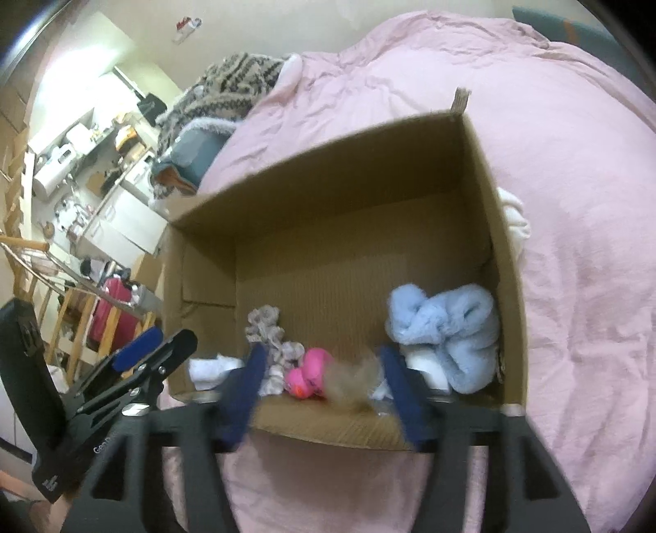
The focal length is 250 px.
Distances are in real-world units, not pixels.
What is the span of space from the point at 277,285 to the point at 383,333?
0.13m

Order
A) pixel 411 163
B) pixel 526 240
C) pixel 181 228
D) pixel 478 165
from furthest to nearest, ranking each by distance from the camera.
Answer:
pixel 181 228 → pixel 526 240 → pixel 411 163 → pixel 478 165

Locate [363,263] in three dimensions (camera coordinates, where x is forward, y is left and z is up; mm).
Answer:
(234, -35, 19)

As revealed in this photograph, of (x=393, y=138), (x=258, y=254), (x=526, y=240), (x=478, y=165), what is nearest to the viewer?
(x=478, y=165)

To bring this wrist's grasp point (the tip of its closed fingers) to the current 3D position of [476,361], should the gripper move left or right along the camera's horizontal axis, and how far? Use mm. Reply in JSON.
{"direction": "right", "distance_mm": 89}

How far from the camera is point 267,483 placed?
7.64 inches

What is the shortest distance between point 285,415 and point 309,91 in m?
1.01

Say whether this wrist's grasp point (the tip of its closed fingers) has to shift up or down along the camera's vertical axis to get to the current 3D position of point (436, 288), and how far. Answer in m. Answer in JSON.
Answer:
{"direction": "up", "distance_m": 0.033}

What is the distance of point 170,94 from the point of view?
2098 mm

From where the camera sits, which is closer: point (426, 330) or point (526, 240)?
point (426, 330)

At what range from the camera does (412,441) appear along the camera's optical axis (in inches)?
2.61

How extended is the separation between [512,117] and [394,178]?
0.34 metres

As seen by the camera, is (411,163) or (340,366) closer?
(411,163)

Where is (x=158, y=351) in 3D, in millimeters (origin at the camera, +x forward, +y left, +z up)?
(133, 108, -43)

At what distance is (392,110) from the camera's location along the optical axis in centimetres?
44.5

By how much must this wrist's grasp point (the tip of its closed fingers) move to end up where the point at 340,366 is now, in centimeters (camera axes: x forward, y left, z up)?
(6.7, -1.0, -3.0)

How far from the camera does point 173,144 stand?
477mm

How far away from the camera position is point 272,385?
22.3cm

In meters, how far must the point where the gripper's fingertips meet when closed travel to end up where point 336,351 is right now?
0.11

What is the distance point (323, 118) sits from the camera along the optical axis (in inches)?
21.64

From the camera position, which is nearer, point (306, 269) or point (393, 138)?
point (393, 138)

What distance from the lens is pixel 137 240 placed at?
81.09 inches

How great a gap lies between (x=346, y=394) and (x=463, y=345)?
91mm

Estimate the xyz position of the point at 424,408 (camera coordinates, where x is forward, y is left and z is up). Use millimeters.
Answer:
(71, -32, -41)

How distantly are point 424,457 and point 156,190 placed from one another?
43.56 inches

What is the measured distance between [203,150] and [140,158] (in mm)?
2641

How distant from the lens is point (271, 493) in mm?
186
